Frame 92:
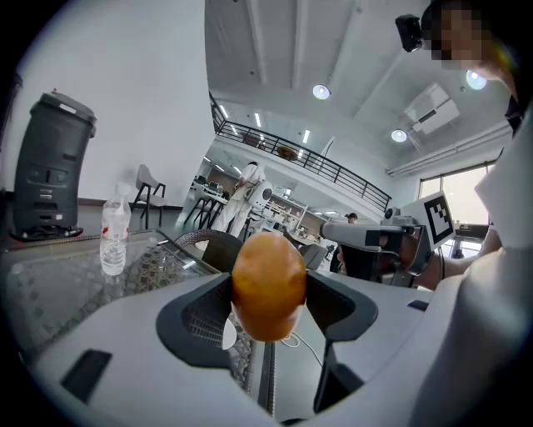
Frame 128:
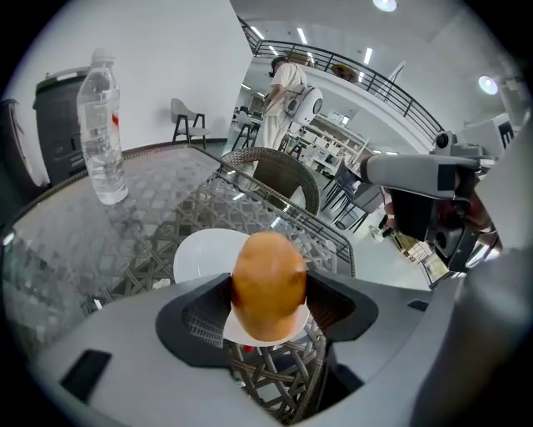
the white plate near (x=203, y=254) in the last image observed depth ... 0.14 m.
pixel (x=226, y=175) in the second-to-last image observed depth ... 7.92 m.
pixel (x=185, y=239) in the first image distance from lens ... 0.70 m.
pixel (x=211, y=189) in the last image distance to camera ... 0.27 m.
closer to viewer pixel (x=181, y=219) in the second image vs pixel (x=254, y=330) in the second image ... Pixel (x=254, y=330) in the second image.
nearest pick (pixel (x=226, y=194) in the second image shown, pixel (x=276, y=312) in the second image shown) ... Pixel (x=276, y=312) in the second image shown.
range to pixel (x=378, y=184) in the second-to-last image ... 4.43 m.
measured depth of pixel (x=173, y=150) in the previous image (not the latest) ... 1.79 m.
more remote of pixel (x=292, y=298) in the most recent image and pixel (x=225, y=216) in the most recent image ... Pixel (x=225, y=216) in the most recent image.
